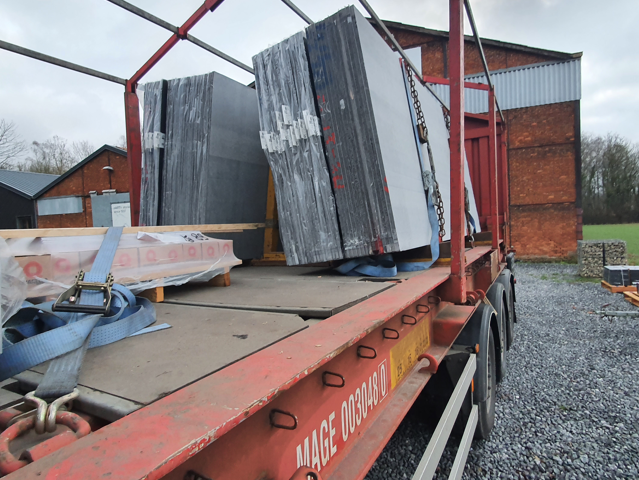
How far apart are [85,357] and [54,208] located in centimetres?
2102

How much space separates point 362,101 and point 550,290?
338 inches

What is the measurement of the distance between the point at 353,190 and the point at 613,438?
8.80 feet

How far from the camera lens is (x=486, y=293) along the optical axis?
3659 millimetres

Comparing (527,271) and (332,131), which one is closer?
(332,131)

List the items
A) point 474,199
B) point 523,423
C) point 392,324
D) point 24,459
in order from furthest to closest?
point 474,199 > point 523,423 > point 392,324 > point 24,459

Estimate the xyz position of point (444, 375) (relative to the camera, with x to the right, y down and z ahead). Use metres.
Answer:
(0.80, 0.87, 2.56)

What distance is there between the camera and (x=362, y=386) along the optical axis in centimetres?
135

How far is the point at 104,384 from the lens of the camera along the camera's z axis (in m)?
0.92

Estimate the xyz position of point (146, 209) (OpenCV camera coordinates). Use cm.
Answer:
(-139, -25, 315)

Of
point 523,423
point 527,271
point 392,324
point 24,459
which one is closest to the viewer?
point 24,459

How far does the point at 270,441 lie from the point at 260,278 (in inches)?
64.3

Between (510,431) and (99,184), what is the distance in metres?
18.2

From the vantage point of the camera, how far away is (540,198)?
44.6ft

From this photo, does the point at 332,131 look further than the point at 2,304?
Yes

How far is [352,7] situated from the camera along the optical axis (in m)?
2.27

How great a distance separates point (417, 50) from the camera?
1486cm

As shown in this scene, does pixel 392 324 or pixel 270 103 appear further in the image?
pixel 270 103

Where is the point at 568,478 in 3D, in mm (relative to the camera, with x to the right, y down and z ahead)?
(1559, 1486, 2520)

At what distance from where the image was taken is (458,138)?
2.24 meters

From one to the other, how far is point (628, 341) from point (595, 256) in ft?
21.1

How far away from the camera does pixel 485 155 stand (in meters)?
5.66

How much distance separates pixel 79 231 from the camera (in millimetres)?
1621
